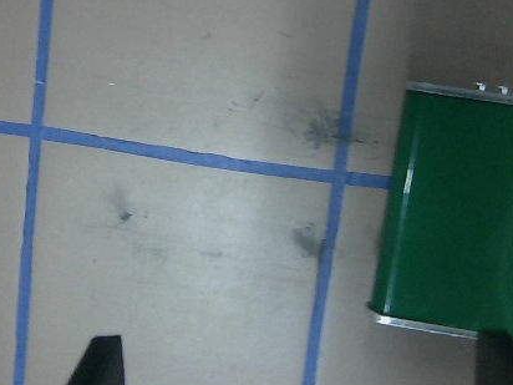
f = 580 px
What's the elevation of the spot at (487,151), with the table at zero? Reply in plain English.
Relative to the table, the height of the spot at (487,151) is 0.069 m.
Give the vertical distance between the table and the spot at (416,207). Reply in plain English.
Relative to the table, the height of the spot at (416,207) is 0.069 m.
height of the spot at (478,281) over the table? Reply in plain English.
Measured up from the table, the spot at (478,281) is at 0.070 m.
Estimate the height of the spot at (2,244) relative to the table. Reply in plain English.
Relative to the table, the height of the spot at (2,244) is 0.000 m.
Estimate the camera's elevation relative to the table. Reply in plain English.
The camera is 0.442 m above the table.
